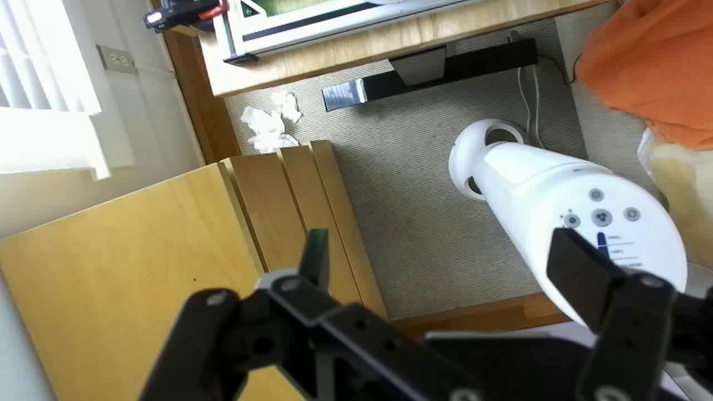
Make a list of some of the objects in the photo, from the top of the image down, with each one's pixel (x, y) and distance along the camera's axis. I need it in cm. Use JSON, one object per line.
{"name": "wooden desk", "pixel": [391, 40], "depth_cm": 55.7}
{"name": "metal frame", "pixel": [242, 40], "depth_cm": 55.3}
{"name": "orange cloth", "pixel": [652, 60], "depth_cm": 63.4}
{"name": "wall power outlet", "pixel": [118, 60], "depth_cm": 117.0}
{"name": "metal frame", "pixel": [428, 68], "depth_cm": 86.9}
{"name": "crumpled white tissue", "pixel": [286, 101], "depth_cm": 137.0}
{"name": "white window blind", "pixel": [52, 117], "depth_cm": 91.5}
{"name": "crumpled white tissue", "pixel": [269, 130], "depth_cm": 138.4}
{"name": "white tower air purifier", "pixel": [533, 192], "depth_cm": 43.9}
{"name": "wooden dresser", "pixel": [98, 292], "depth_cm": 71.8}

